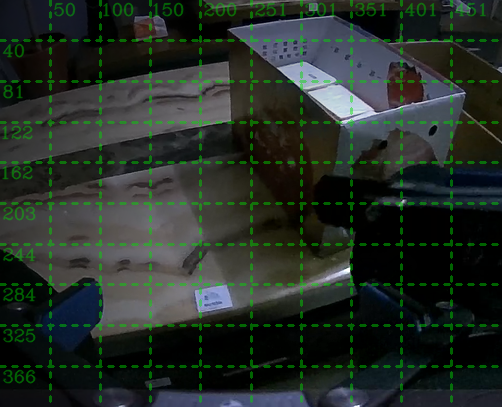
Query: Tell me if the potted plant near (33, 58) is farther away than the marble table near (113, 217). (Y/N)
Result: Y.
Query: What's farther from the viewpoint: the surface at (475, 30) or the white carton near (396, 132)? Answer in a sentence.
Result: Looking at the surface at (475, 30) and the white carton near (396, 132), the one further back is the surface at (475, 30).
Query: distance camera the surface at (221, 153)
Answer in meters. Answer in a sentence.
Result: The camera is separated from the surface at (221, 153) by 0.72 metres.
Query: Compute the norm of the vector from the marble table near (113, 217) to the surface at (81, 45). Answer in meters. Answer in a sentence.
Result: In the real scene, the marble table near (113, 217) and the surface at (81, 45) are separated by 1.32 metres, point to point.
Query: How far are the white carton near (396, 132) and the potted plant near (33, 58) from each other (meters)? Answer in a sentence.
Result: As the crow flies, the white carton near (396, 132) to the potted plant near (33, 58) is 1.37 metres.
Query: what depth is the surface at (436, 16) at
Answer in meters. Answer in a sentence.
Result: The surface at (436, 16) lies at roughly 1.69 metres from the camera.
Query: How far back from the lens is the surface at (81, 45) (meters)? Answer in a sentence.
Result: Measured from the camera, the surface at (81, 45) is 1.56 metres away.
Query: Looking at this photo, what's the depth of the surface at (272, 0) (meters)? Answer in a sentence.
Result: The camera's distance to the surface at (272, 0) comes out to 1.47 metres.
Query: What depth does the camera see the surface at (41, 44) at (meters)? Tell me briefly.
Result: The surface at (41, 44) sits 1.40 metres from the camera.
